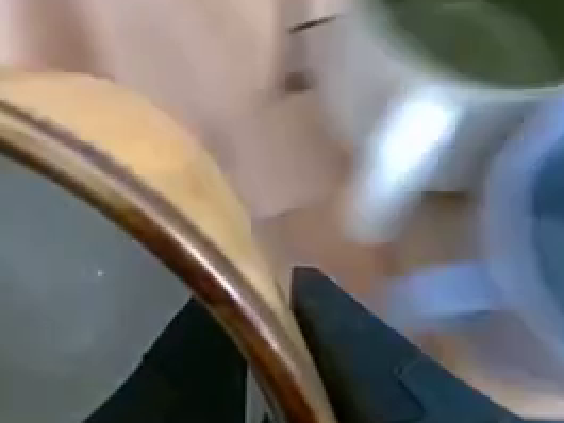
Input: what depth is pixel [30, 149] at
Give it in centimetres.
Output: 6.1 centimetres
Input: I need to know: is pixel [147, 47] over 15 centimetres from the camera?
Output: yes
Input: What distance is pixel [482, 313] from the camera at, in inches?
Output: 7.9 inches
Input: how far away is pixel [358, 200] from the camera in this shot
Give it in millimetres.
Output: 225 millimetres
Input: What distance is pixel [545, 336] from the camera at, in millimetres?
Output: 184 millimetres
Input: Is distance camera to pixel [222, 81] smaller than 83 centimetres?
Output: yes
